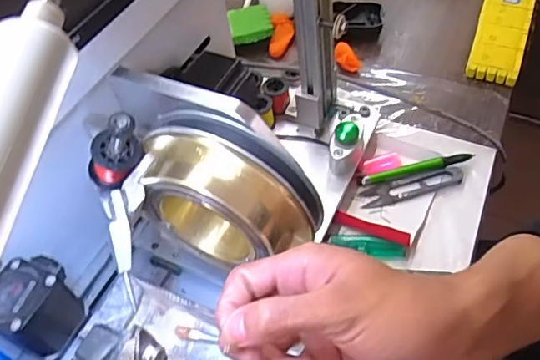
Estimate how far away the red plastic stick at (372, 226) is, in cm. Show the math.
Edge pixels: (335, 216), (410, 241)
True size parallel to the image plane ≈ 7.2 cm
Size in pixels = √((410 − 335)² + (241 − 216)²) = 79 px
Focal length ≈ 510 px
Distance from the camera = focal length × true size ÷ size in pixels = 510 × 7.2 ÷ 79 = 46.5 cm
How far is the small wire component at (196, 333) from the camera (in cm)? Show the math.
Edge pixels: (174, 331), (218, 338)
True size parallel to the image plane ≈ 3.3 cm
Size in pixels = √((218 − 174)² + (338 − 331)²) = 45 px
Distance from the camera = focal length × true size ÷ size in pixels = 510 × 3.3 ÷ 45 = 37.4 cm
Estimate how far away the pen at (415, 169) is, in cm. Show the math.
Edge pixels: (358, 183), (472, 154)
True size parallel to the image plane ≈ 11.6 cm
Size in pixels = √((472 − 358)² + (183 − 154)²) = 118 px
Distance from the camera = focal length × true size ÷ size in pixels = 510 × 11.6 ÷ 118 = 50.1 cm
